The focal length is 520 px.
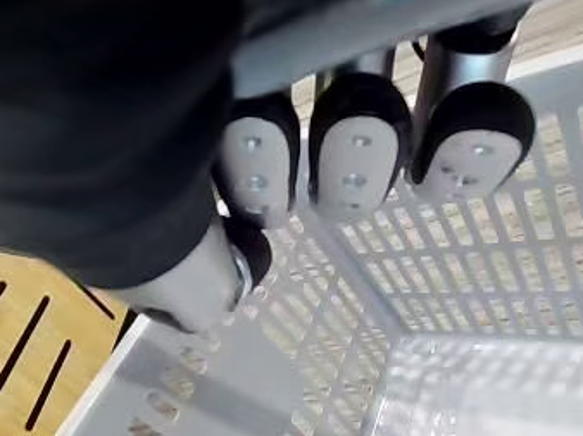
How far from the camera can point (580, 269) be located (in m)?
0.290

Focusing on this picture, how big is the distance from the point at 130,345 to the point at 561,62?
0.218 meters

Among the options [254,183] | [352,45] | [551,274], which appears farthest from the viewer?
[551,274]

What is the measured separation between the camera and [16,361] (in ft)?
2.968

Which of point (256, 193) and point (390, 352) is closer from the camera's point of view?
point (256, 193)

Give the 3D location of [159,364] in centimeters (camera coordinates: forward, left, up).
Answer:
(23.7, 6.1, -6.9)

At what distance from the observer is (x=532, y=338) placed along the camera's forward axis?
1.121 ft

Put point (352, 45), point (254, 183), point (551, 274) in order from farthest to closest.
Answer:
point (551, 274)
point (254, 183)
point (352, 45)

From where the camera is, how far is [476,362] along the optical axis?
1.161ft

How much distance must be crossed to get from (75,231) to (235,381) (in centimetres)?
22.1

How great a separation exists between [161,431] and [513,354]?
0.761ft

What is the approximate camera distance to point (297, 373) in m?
0.315

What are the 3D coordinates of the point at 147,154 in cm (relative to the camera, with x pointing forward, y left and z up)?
(6.3, 1.8, 0.8)

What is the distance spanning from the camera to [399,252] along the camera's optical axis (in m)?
0.328

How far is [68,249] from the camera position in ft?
0.237

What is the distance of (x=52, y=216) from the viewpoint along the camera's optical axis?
6.5cm

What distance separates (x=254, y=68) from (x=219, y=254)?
0.139 ft

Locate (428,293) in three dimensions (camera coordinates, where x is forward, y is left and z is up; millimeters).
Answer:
(345, -89, -50)

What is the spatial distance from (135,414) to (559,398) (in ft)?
0.810

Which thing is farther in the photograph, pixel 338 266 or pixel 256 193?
pixel 338 266

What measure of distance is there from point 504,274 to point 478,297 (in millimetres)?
27

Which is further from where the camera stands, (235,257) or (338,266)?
(338,266)

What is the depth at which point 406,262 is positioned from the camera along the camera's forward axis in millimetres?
332
